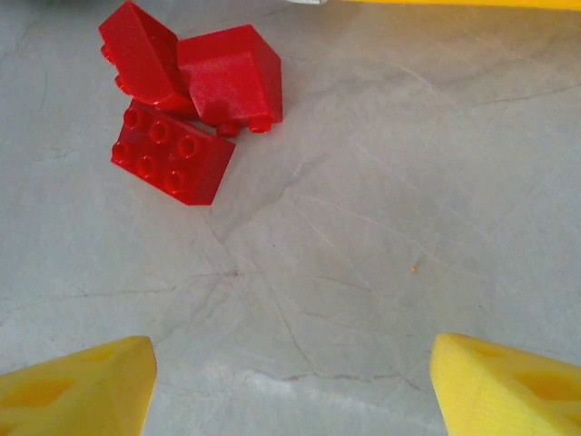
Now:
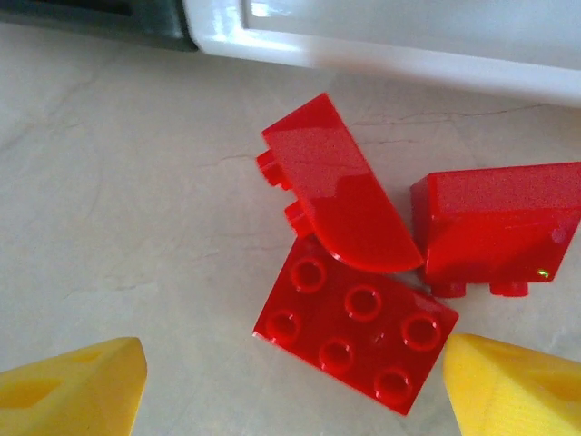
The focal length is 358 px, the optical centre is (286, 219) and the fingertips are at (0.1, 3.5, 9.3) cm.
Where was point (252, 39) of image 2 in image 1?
out of view
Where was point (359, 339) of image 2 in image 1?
[160, 156]
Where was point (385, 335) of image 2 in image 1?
[172, 151]
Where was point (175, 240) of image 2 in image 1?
[88, 121]
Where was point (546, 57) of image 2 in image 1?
out of view
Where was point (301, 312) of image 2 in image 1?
[131, 142]
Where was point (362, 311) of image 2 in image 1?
[159, 137]
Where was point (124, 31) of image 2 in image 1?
out of view
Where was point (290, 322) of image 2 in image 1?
[123, 147]
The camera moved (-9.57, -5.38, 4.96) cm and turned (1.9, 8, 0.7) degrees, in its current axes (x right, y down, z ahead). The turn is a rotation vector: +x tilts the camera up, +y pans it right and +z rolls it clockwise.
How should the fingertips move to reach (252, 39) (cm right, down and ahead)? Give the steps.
Match in image 1: out of view, so can't triangulate
Estimated depth ≈ 8.8 cm
Right of the camera = (x − centre x) × depth ÷ focal length = (252 − 286) × 8.8 ÷ 358 = -0.8 cm
Down from the camera = (y − centre y) × depth ÷ focal length = (39 − 219) × 8.8 ÷ 358 = -4.4 cm
From the fingertips = (right, down, depth) − fingertips = (-0.8, -4.4, 8.8) − (0.1, 3.5, 9.3) = (-0.9, -7.9, -0.5) cm
Between the fingers? no
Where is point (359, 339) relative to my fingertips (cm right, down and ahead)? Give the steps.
Match in image 1: (160, 156)
Lens distortion: small
Corrected for the turn = (160, 156) rotated by (-1.9, -8, -0.7) degrees = (101, 167)
Parallax in x = 101 − 359 = -258 px
Pixels from centre = 101 − 286 = -185 px
Depth = (focal length × move right − pixels from centre × move ahead) ÷ parallax = (358 × (-9.57) − (-185) × 4.96) ÷ (-258) = (-3426.06 − (-917.6)) ÷ (-258) = -2508.46 ÷ (-258) = 9.7 cm
Right of the camera = (x − centre x) × depth ÷ focal length = (359 − 286) × 9.7 ÷ 358 = 2.0 cm
Down from the camera = (y − centre y) × depth ÷ focal length = (339 − 219) × 9.7 ÷ 358 = 3.3 cm
From the fingertips = (right, down, depth) − fingertips = (2.0, 3.3, 9.7) − (0.1, 3.5, 9.3) = (1.9, -0.2, 0.4) cm
Between the fingers? maybe
